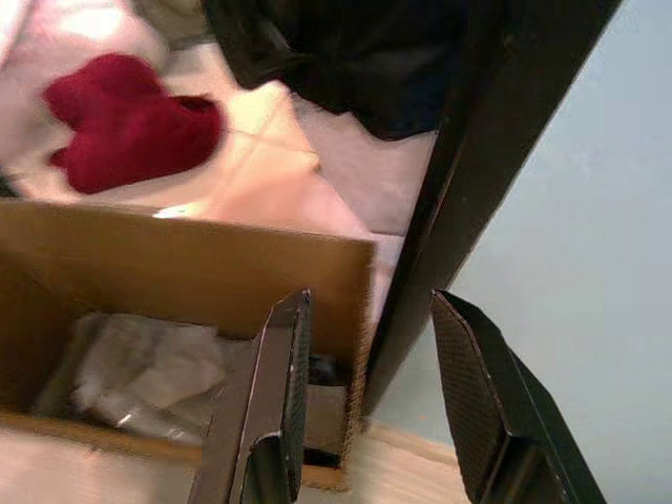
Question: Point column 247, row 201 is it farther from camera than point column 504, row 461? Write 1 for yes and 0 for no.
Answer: 1

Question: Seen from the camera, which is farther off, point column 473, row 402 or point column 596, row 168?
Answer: point column 596, row 168

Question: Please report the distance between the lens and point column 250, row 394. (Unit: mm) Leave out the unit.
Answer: 76

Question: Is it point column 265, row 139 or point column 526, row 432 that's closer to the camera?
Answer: point column 526, row 432

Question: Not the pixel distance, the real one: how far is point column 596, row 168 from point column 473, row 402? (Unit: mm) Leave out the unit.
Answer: 123

